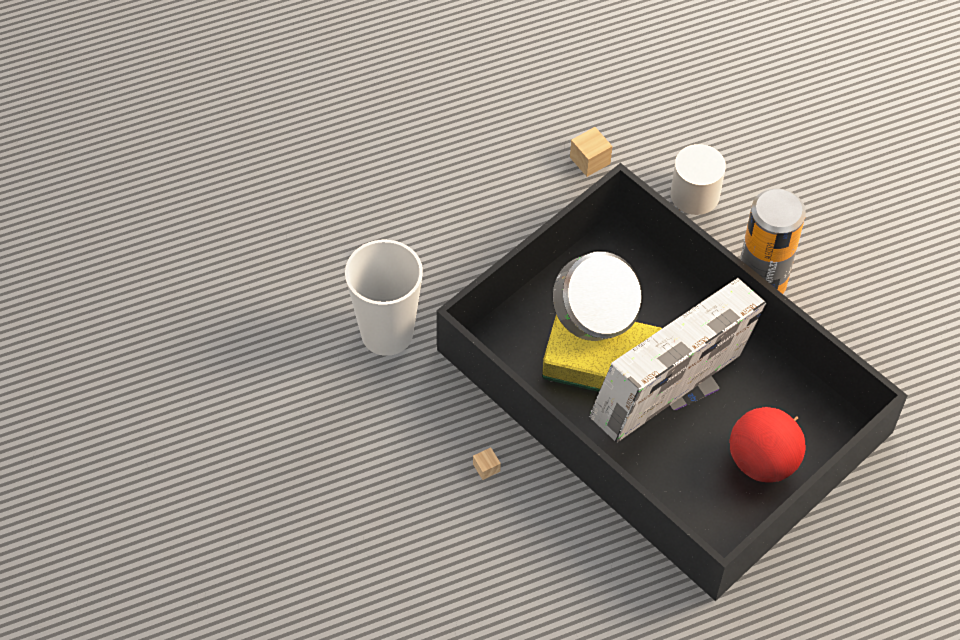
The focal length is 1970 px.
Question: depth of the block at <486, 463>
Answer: 6.2 ft.

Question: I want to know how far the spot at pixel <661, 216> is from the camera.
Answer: 6.6 ft or so.

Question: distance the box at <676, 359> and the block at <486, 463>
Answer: Just about 0.7 ft.

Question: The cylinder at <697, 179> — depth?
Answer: Around 6.7 ft.

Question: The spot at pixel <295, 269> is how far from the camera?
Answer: The spot at pixel <295, 269> sits about 6.7 ft away.

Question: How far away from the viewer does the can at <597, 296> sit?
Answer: Close to 6.3 ft.

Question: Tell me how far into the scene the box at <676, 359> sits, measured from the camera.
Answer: Its depth is about 6.0 ft.

